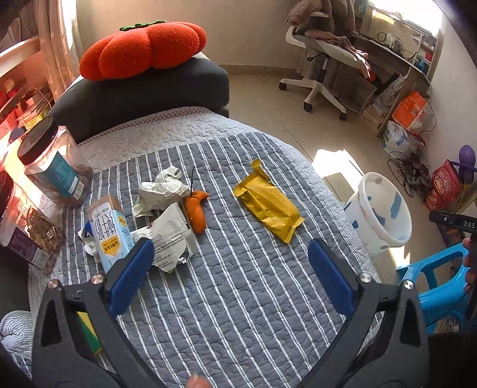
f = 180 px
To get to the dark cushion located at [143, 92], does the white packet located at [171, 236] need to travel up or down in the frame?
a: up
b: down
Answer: a
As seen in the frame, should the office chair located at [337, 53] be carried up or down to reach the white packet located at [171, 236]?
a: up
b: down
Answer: b
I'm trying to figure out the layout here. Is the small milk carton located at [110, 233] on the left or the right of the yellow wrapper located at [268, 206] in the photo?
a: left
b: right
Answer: a
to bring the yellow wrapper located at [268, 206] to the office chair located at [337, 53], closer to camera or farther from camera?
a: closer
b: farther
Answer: b
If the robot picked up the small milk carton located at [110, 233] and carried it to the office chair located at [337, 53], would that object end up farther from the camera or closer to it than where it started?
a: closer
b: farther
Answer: b
